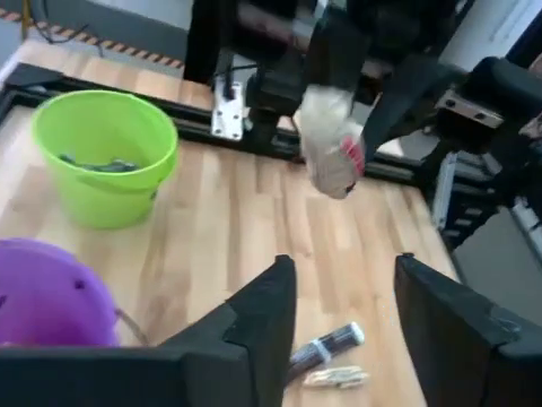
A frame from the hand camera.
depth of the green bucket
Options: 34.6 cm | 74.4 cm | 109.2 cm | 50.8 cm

50.8 cm

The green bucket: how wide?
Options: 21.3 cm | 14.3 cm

14.3 cm

